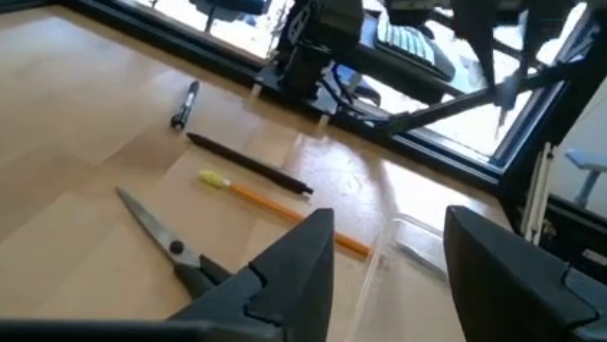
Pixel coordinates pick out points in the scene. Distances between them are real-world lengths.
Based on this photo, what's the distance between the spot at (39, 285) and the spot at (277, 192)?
roughly 23.9 centimetres

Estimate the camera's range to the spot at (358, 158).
roughly 64.8 centimetres

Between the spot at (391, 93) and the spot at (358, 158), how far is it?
roughly 39.0 centimetres

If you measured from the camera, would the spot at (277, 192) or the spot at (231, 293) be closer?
the spot at (231, 293)

